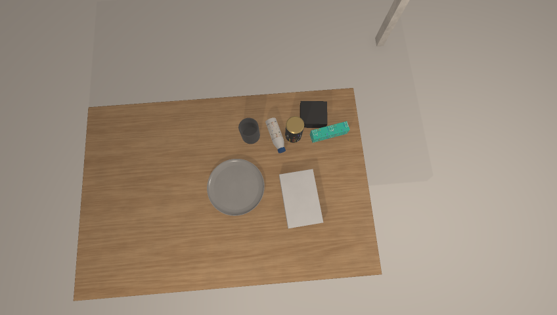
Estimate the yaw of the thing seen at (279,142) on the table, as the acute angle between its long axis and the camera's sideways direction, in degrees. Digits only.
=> 71
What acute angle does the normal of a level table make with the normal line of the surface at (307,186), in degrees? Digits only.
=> 0
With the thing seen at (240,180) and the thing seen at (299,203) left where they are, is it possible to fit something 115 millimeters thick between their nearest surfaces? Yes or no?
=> No
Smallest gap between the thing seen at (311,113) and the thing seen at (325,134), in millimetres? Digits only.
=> 9
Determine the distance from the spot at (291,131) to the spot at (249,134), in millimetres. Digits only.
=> 200
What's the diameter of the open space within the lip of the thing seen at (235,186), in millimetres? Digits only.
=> 211
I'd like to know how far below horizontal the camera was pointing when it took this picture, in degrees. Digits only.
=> 76
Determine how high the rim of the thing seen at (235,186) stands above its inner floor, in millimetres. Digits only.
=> 13
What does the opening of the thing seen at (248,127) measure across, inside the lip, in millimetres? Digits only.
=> 66
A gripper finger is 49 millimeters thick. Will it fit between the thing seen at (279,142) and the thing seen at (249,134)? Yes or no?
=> No
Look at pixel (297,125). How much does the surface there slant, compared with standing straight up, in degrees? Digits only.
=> 90
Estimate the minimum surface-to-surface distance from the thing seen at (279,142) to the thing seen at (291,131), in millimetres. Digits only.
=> 12
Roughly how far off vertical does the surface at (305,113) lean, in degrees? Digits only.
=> 90
